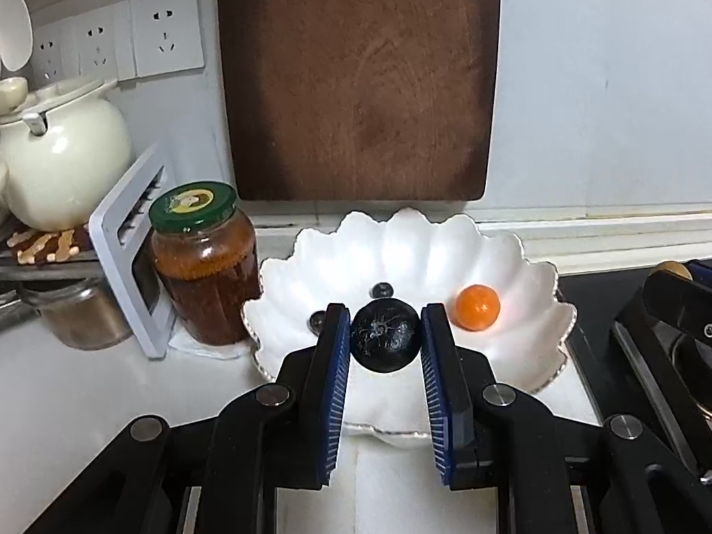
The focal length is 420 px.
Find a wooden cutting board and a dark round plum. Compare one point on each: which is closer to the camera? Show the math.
Wooden cutting board: pixel (359, 16), depth: about 35.9 cm
Dark round plum: pixel (385, 335), depth: about 11.5 cm
Comparison: 11.5 < 35.9
Answer: dark round plum
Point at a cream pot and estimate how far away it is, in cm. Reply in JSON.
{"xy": [60, 153], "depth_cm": 29.2}
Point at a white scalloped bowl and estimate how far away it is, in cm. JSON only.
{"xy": [532, 338], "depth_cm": 35.4}
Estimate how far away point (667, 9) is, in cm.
37.1
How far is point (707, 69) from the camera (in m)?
0.405
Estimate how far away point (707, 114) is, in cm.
43.6
